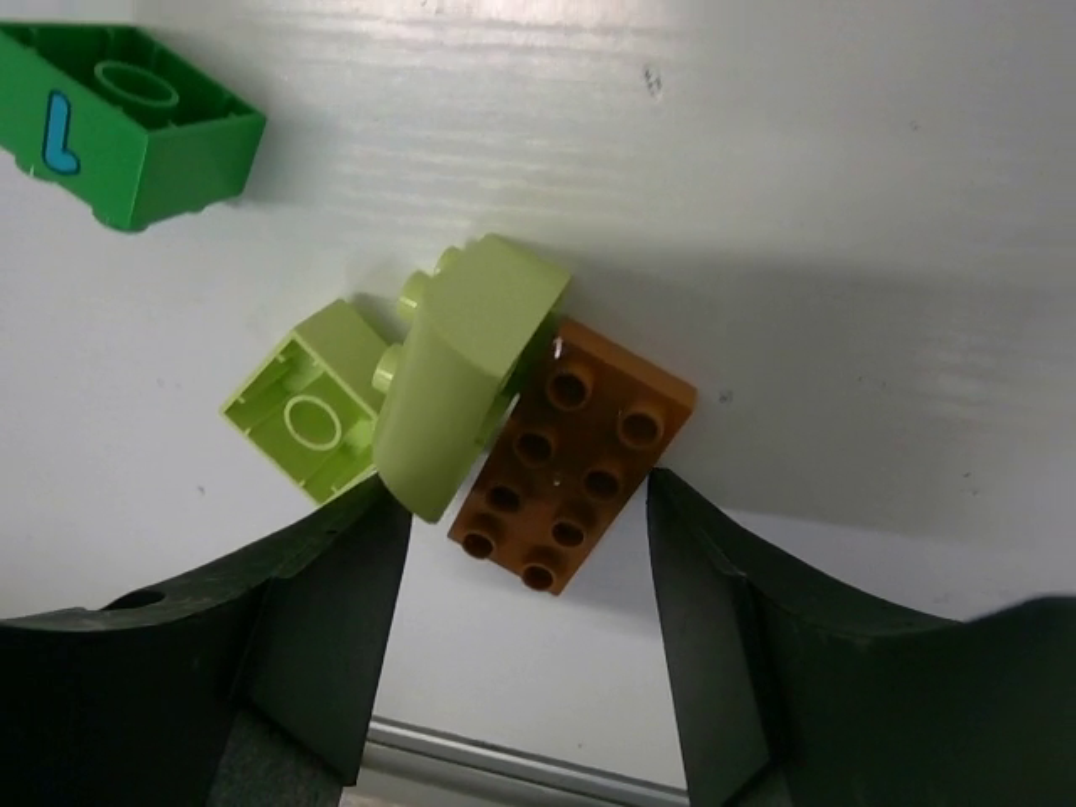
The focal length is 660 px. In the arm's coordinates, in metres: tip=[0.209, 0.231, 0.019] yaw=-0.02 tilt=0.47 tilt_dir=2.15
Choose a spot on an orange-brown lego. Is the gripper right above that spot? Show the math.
Orange-brown lego: at (596, 416)
Going straight down, the gripper lands at: (527, 483)
Offset right in the picture ≈ 0.017 m
Offset up in the picture ≈ 0.021 m
Picture right, in the arm's axes = (cos(yaw), sin(yaw)) = (cos(-0.02), sin(-0.02)) = (1.000, -0.020)
Picture up, in the arm's axes = (-sin(yaw), cos(yaw)) = (0.020, 1.000)
Move = offset right × picture right + offset up × picture up = 0.017 × (1.000, -0.020) + 0.021 × (0.020, 1.000) = (0.017, 0.021) m
Goal = tip + move = (0.209, 0.231) + (0.017, 0.021) = (0.226, 0.252) m
Distance to move = √(0.017² + 0.021²) = 0.027 m
Lined up (within 0.02 m)? 0.027 ≥ 0.02, so no
